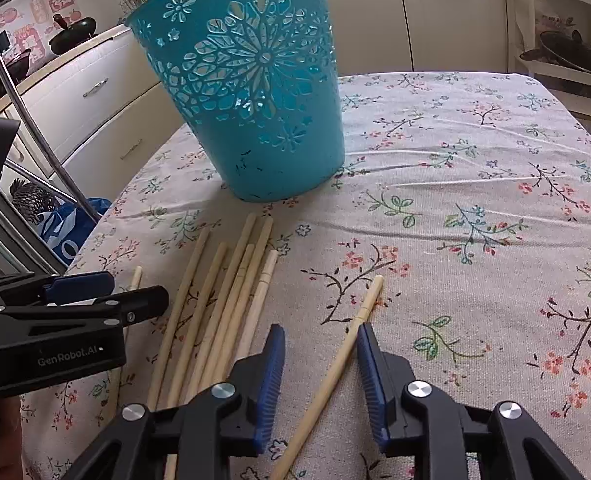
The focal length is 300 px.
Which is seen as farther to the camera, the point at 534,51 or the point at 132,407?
the point at 534,51

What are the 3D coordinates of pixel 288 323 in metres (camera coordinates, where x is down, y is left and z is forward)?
(0.040, 0.004, 0.143)

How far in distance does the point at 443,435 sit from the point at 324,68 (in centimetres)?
18.8

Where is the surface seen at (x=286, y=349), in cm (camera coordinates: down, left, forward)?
(5.0, 0.5, 13.3)

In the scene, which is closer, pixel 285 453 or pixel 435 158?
pixel 285 453

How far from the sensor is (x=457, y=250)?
5.57 inches

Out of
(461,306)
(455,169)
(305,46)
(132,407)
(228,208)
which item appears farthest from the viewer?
(228,208)

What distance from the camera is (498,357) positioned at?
0.098 metres

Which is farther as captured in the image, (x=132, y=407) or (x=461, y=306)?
(x=461, y=306)

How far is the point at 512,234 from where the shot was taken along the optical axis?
13.5 cm

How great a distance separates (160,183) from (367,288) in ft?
0.818

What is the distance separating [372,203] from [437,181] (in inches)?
1.87

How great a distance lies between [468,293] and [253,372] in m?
0.102

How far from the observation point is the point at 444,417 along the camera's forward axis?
6.0cm

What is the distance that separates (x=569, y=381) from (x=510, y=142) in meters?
0.188

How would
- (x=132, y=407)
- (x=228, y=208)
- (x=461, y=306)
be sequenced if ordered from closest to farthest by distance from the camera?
(x=132, y=407) < (x=461, y=306) < (x=228, y=208)

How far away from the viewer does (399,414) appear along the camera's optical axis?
0.068m

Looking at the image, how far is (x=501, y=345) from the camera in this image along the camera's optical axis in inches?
3.95

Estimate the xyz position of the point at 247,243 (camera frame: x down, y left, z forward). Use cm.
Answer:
(0.2, 3.1, 19.2)

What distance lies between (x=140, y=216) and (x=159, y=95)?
4.307 ft

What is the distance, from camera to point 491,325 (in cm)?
10.8

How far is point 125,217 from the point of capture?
273mm

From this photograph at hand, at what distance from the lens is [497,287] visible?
11.9 centimetres
